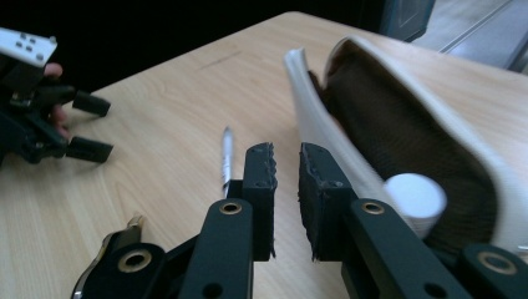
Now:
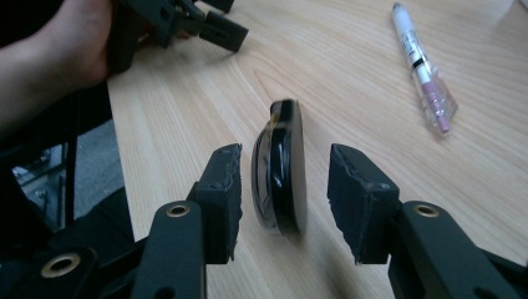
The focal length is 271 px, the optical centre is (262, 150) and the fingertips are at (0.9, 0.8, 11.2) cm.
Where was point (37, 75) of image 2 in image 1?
out of view
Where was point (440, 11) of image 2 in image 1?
[255, 134]
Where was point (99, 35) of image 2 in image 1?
out of view
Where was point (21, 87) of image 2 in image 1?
out of view
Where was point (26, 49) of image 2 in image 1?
out of view
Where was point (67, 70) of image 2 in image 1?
out of view
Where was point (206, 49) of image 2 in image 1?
[76, 160]
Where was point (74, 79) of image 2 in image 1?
out of view
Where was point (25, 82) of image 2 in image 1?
out of view
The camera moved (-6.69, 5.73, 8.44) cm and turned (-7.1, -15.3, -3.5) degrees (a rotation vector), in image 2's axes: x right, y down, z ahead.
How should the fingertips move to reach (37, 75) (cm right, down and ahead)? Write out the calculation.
Match in image 1: out of view, so can't triangulate
Depth ≈ 24.0 cm
Right of the camera ≈ -20.1 cm
Down from the camera ≈ -6.7 cm
Offset = (right, down, depth) − fingertips = (-20.1, -6.7, 24.0) − (0.9, 0.8, 11.2) = (-21.0, -7.5, 12.8) cm
Between the fingers? no
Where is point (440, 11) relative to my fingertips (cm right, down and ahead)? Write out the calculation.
Match in image 1: (255, 134)
Lens distortion: small
With the camera's turn undone = (255, 134) rotated by (7.1, 15.3, 3.5) degrees = (331, 101)
Parallax in x = 331 − 440 = -109 px
Pixels from centre = 331 − 262 = 69 px
Depth = (focal length × move right − pixels from centre × move ahead) ÷ parallax = (271 × (-6.69) − 69 × 8.44) ÷ (-109) = (-1812.99 − 582.36) ÷ (-109) = -2395.35 ÷ (-109) = 22.0 cm
Right of the camera = (x − centre x) × depth ÷ focal length = (440 − 262) × 22.0 ÷ 271 = 14.5 cm
Down from the camera = (y − centre y) × depth ÷ focal length = (11 − 150) × 22.0 ÷ 271 = -11.3 cm
Offset = (right, down, depth) − fingertips = (14.5, -11.3, 22.0) − (0.9, 0.8, 11.2) = (13.6, -12.1, 10.8) cm
Between the fingers? no
